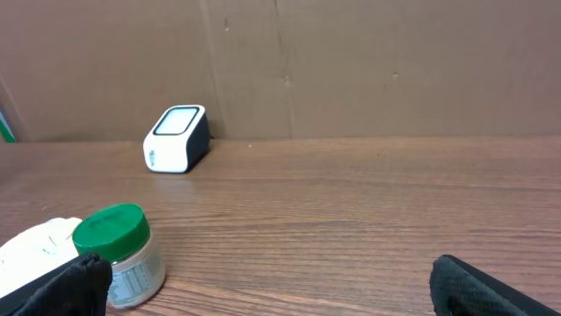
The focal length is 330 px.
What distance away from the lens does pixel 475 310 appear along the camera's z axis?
0.076m

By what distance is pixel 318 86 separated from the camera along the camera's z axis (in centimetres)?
60.4

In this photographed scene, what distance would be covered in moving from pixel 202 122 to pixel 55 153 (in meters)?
0.418

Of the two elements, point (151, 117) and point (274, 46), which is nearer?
point (274, 46)

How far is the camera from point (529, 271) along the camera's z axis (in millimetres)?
307

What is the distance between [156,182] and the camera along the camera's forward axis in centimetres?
56.3

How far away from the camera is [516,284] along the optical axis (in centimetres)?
29.7

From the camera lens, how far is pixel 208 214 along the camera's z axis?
0.455m

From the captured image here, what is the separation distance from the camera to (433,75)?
0.544 metres

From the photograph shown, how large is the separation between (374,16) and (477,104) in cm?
22.9

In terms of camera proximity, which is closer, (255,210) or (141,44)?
(255,210)

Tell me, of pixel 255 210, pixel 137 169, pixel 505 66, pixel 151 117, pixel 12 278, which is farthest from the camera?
pixel 151 117

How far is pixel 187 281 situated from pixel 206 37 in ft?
1.489

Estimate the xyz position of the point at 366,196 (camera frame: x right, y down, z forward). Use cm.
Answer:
(11.7, 5.2, 44.9)

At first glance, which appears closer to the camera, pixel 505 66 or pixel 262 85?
pixel 505 66

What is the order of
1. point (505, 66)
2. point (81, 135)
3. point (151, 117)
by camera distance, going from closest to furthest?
1. point (505, 66)
2. point (151, 117)
3. point (81, 135)

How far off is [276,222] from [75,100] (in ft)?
2.162

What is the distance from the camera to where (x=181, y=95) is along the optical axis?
0.691 meters

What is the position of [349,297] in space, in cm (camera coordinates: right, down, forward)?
(6.4, 13.0, 30.5)

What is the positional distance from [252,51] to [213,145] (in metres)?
0.208

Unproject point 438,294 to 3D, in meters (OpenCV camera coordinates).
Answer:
(0.044, 0.038, 0.092)

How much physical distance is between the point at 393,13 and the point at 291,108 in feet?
0.795

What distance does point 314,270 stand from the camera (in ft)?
1.118
